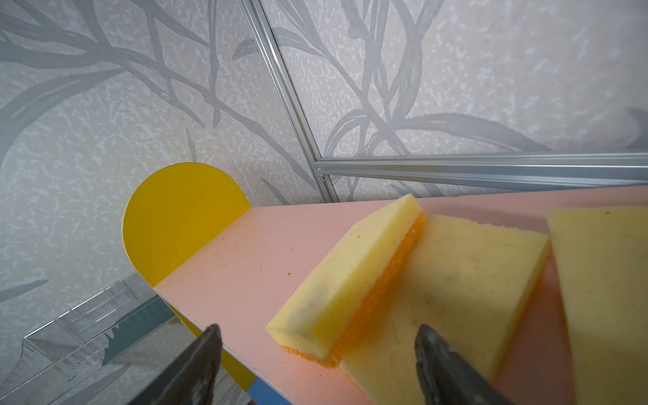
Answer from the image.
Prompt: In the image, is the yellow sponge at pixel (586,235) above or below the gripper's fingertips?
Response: above

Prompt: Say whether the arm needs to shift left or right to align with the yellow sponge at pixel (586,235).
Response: right

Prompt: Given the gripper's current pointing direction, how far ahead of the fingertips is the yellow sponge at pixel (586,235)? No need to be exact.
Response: about 3 centimeters

